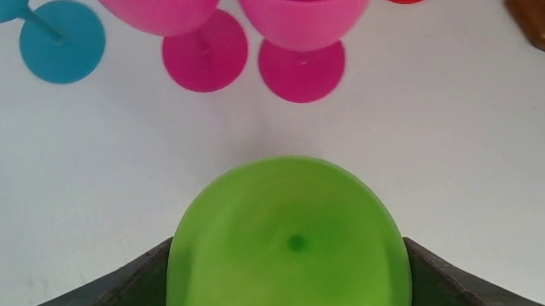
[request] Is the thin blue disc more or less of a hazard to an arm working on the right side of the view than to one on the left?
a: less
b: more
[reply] a
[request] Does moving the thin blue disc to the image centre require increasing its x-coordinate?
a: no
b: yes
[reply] b
